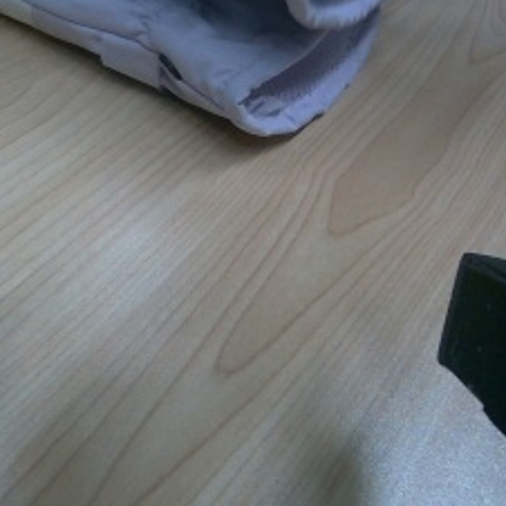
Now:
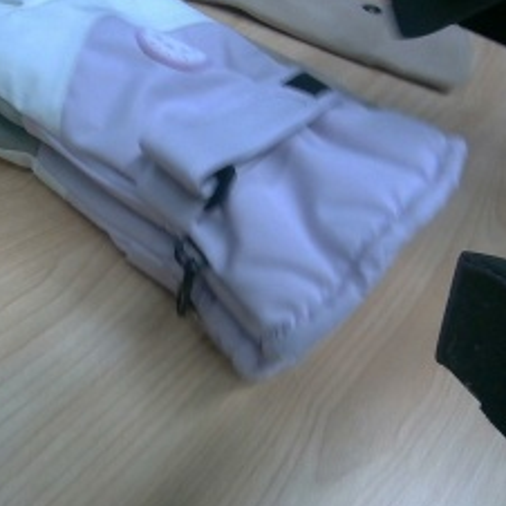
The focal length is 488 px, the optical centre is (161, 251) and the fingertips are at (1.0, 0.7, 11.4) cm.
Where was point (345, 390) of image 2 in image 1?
[353, 159]
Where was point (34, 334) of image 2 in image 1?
[9, 141]
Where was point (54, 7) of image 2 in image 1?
out of view
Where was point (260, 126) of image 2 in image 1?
out of view
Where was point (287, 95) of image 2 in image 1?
out of view
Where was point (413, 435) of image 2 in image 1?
[432, 188]
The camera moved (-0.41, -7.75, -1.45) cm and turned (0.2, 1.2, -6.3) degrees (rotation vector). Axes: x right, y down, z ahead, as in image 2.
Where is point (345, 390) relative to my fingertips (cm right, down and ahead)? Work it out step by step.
Match in image 1: (353, 159)
Lens distortion: small
Without the rotation = (353, 159) rotated by (-0.2, -1.2, 6.3) degrees = (350, 182)
Parallax in y = 182 - 390 = -208 px
Pixels from centre = 182 - 251 = -69 px
Depth = (focal length · move down - pixels from centre · move ahead) / parallax = (488 · (-7.75) - (-69) · (-1.45)) / (-208) = (-3782 - 100.05) / (-208) = -3882.05 / (-208) = 18.7 cm
Right of the camera = (x - centre x) · depth / focal length = (345 - 161) · 18.7 / 488 = 7.1 cm
Down from the camera = (y - centre y) · depth / focal length = (390 - 251) · 18.7 / 488 = 5.3 cm
Offset = (right, down, depth) - fingertips = (7.1, 5.3, 18.7) - (1.0, 0.7, 11.4) = (6.1, 4.6, 7.3) cm
Between the fingers? no
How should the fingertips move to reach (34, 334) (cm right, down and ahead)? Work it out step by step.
Match in image 1: (9, 141)
Lens distortion: small
Without the rotation = (9, 141) rotated by (-0.2, -1.2, 6.3) degrees = (11, 125)
Parallax in y = 125 - 334 = -209 px
Pixels from centre = 125 - 251 = -126 px
Depth = (focal length · move down - pixels from centre · move ahead) / parallax = (488 · (-7.75) - (-126) · (-1.45)) / (-209) = (-3782 - 182.7) / (-209) = -3964.7 / (-209) = 19.0 cm
Right of the camera = (x - centre x) · depth / focal length = (34 - 161) · 19.0 / 488 = -4.9 cm
Down from the camera = (y - centre y) · depth / focal length = (334 - 251) · 19.0 / 488 = 3.2 cm
Offset = (right, down, depth) - fingertips = (-4.9, 3.2, 19.0) - (1.0, 0.7, 11.4) = (-5.9, 2.5, 7.6) cm
Between the fingers? no
